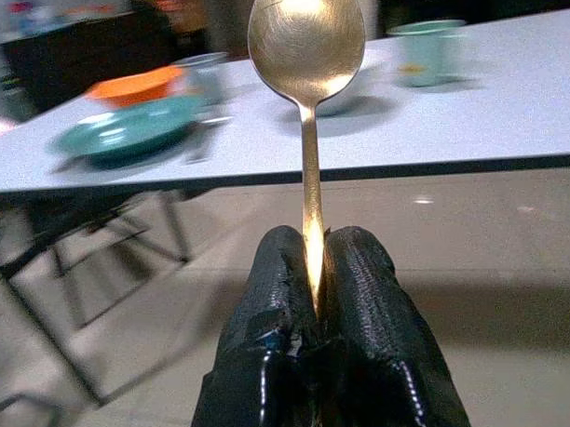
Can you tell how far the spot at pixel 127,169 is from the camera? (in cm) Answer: ~49.1 cm.
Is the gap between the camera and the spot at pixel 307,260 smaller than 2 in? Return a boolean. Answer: False
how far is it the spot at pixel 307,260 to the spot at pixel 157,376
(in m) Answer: ~1.120 m.
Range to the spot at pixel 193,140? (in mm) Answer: ~538 mm.
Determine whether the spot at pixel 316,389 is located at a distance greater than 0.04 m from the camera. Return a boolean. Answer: True
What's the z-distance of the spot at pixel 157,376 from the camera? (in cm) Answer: ~105.6 cm.
